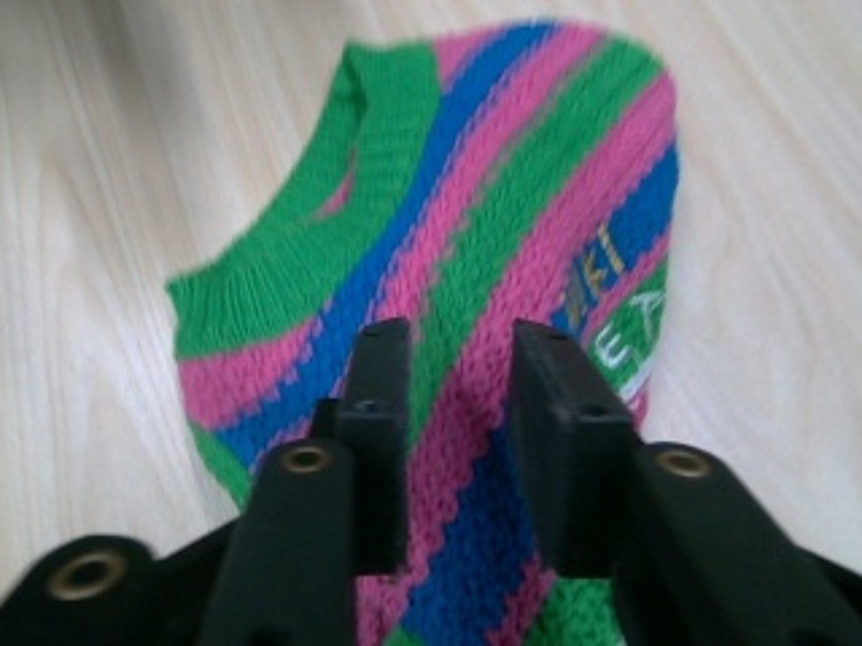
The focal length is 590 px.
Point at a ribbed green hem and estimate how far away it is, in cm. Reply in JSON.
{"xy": [251, 294], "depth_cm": 15.3}
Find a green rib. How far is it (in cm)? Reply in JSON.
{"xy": [604, 87], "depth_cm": 15.7}
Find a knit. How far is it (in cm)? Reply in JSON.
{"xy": [467, 213], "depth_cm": 13.7}
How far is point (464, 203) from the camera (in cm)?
14.1
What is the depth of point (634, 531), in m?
0.069
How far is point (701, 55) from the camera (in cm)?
19.0
